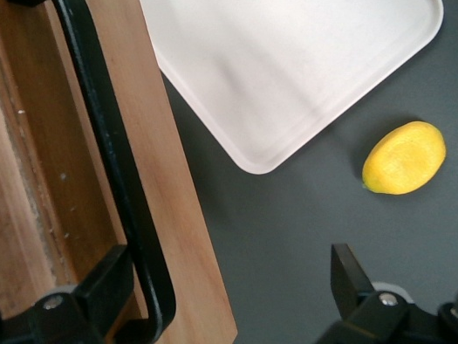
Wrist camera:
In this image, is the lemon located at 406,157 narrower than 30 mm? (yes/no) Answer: no
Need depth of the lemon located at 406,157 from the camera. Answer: Depth: 31.0 cm.
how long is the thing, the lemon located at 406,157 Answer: I'd guess 8.3 cm.
